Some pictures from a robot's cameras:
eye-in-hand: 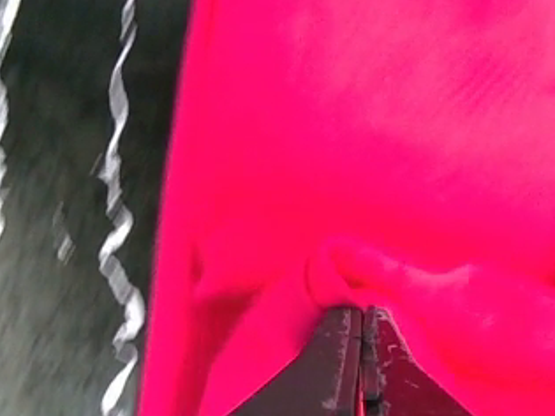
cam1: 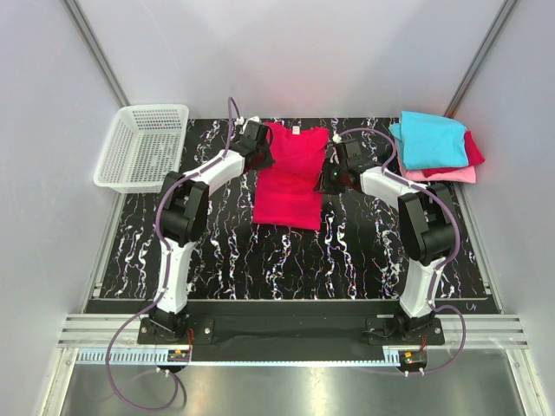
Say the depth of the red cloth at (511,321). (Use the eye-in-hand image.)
Approximately 18.3 cm
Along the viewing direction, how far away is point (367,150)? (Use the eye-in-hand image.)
Approximately 18.3 cm
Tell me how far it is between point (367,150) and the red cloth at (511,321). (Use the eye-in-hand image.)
Approximately 6.2 cm
